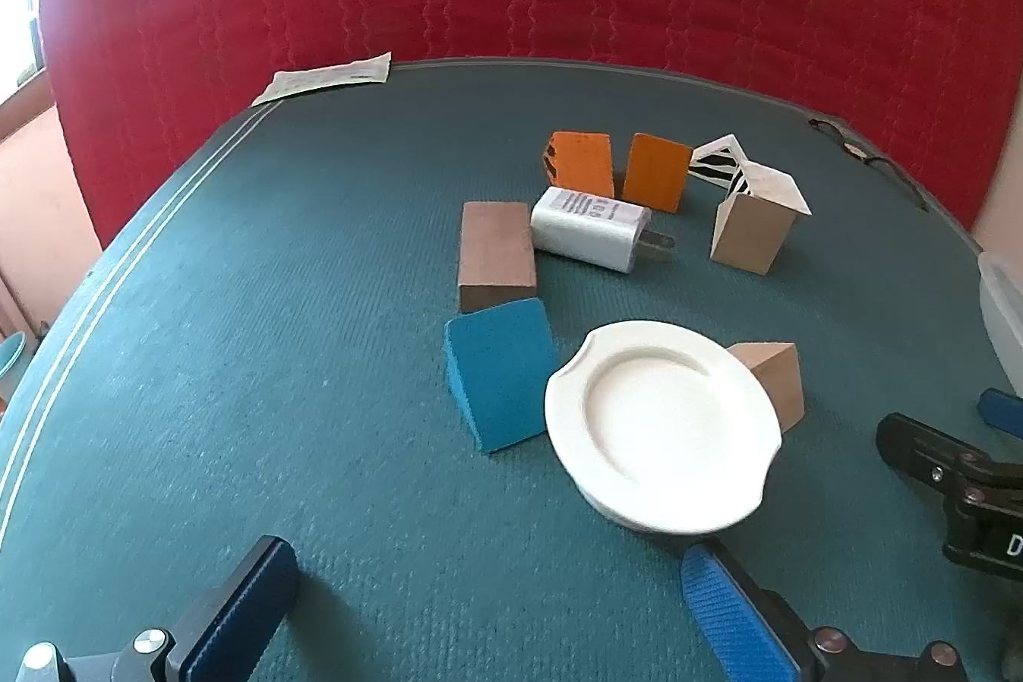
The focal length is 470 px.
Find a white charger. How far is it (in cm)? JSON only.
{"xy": [593, 228], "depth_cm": 16.6}
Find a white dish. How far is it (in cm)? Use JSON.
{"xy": [664, 431], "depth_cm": 11.2}
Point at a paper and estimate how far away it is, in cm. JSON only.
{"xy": [365, 71], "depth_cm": 38.4}
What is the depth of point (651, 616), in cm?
10.2
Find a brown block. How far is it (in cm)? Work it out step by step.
Location: (496, 273)
Endpoints: (459, 256), (534, 256)
Apparent span = 534 − 459 = 75 px
Real span ≈ 2.7 cm
Distance = focal length × real span / apparent span = 470 × 2.7 / 75 = 16.9 cm
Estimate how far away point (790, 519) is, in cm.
11.6
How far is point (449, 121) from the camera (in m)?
0.29
